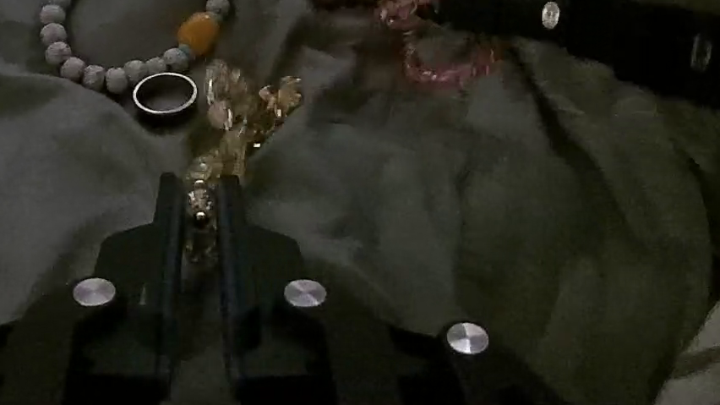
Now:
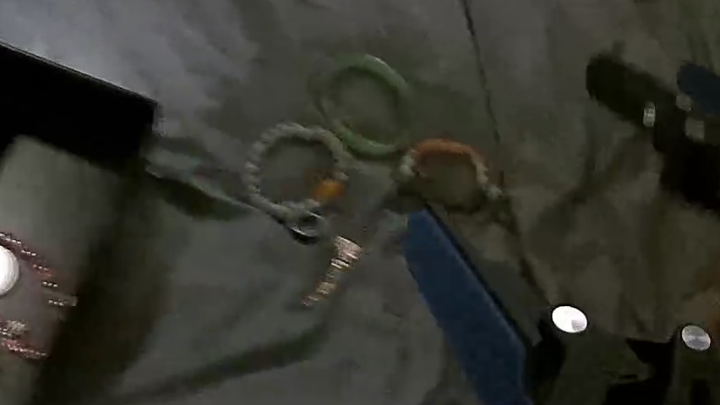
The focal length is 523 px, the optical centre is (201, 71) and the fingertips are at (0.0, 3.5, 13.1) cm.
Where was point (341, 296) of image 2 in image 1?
[239, 219]
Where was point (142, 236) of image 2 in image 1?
out of view
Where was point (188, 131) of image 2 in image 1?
out of view
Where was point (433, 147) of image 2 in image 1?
out of view
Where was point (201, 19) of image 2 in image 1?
out of view
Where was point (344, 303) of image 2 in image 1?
[245, 231]
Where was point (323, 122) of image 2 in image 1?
out of view
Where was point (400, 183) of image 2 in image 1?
[320, 2]
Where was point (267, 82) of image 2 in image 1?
out of view
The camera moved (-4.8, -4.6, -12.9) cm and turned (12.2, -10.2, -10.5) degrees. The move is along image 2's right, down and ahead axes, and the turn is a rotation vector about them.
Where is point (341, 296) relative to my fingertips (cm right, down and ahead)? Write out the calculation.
In image 1: (239, 219)
Lens distortion: too large to triangulate
Estimated depth ≈ 25.4 cm
Right of the camera ≈ 7.5 cm
Down from the camera ≈ 12.1 cm
Offset = (right, down, depth) − fingertips = (7.5, 12.1, 25.4) − (0.0, 3.5, 13.1) = (7.5, 8.6, 12.3) cm
Between the fingers? no
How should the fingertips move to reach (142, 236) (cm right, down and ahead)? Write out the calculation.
In image 1: out of view, so can't triangulate
Estimated depth ≈ 27.5 cm
Right of the camera ≈ -3.2 cm
Down from the camera ≈ 9.0 cm
Offset = (right, down, depth) − fingertips = (-3.2, 9.0, 27.5) − (0.0, 3.5, 13.1) = (-3.2, 5.5, 14.4) cm
Between the fingers? no
